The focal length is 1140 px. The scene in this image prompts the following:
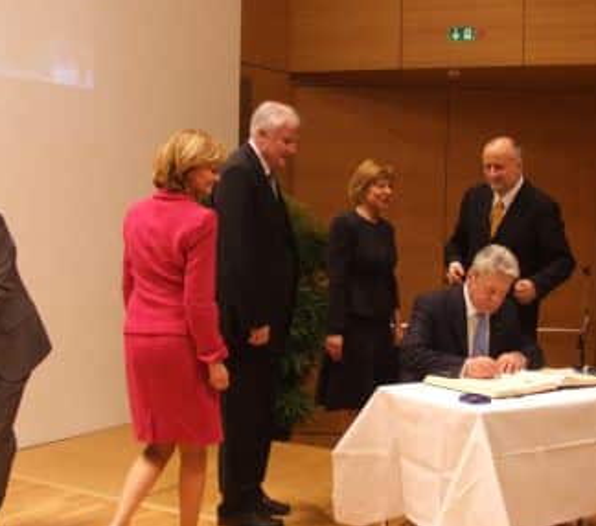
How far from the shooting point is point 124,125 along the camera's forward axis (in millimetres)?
6411

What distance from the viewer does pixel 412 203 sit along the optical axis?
823 cm

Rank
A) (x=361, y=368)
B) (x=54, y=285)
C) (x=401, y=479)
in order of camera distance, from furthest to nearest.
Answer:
1. (x=54, y=285)
2. (x=361, y=368)
3. (x=401, y=479)

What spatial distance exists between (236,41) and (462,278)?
11.1 ft

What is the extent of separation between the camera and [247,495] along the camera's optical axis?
172 inches

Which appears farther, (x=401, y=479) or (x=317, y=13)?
(x=317, y=13)

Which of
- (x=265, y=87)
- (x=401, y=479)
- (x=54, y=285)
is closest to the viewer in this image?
(x=401, y=479)

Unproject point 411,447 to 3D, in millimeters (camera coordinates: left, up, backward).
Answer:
(-363, -595, -3683)

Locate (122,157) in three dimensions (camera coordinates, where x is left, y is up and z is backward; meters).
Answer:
(0.99, 0.59, -6.41)

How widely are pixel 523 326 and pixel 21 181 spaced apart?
8.55ft

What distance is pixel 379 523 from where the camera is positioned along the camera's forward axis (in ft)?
13.8

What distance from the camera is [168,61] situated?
6729 millimetres

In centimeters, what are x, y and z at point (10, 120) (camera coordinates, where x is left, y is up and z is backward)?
(142, 70, -560)

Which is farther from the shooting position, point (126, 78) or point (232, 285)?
point (126, 78)

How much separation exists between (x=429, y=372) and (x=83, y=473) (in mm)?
1981

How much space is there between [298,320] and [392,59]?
6.82 ft

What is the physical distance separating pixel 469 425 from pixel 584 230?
498 cm

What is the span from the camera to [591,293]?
26.6 feet

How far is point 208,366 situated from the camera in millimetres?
3611

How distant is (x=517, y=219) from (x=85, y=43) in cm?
262

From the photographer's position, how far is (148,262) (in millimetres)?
3601

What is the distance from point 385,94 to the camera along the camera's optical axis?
8130 millimetres

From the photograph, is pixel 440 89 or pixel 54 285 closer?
pixel 54 285
